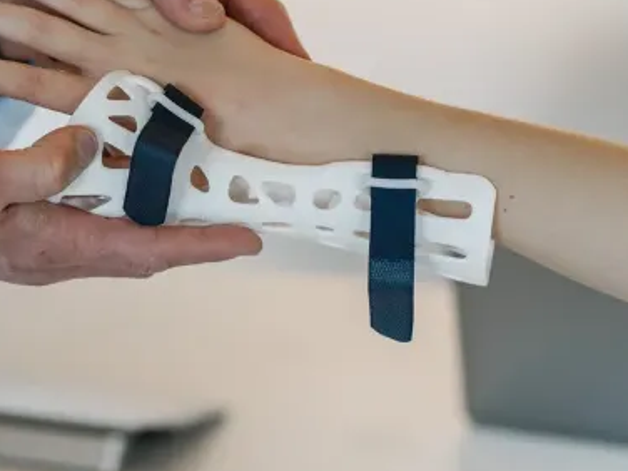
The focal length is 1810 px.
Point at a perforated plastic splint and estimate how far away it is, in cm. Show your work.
Position in the image: (273, 186)
Endpoints: (72, 122), (490, 239)
Span in pixels = √((490 - 72)² + (239 - 122)²) = 434 px
True span ≈ 20.4 cm
Depth = focal length × true span / span in pixels = 1810 × 20.4 / 434 = 85.1 cm
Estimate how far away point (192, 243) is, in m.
0.812
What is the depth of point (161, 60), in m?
0.913
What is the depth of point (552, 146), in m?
0.877
